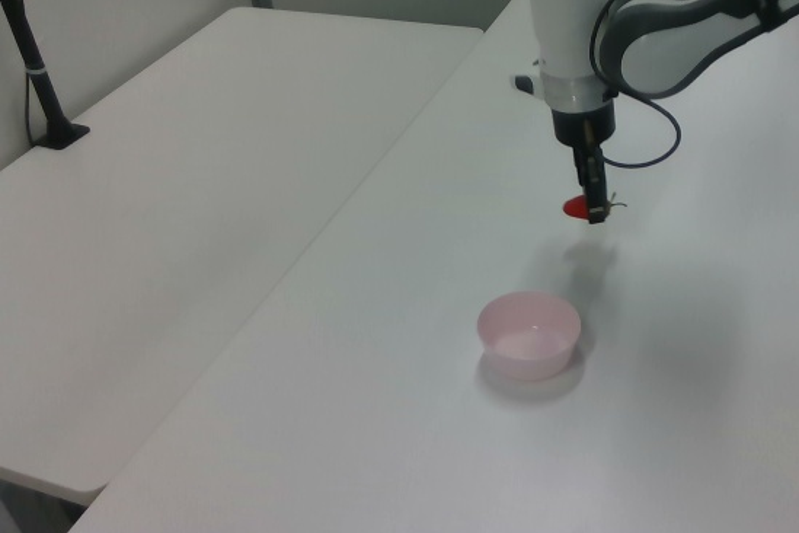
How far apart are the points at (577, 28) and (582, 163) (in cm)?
18.1
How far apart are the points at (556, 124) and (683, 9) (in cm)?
24.5
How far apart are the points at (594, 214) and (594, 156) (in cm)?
9.2
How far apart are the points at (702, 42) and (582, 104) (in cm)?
18.2
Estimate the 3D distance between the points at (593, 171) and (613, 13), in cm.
21.2
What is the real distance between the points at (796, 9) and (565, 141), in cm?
31.0
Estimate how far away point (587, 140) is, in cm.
104.2
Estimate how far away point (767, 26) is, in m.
0.845
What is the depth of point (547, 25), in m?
0.950
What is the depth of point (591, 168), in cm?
105.7
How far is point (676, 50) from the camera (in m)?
0.852
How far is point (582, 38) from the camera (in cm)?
95.0
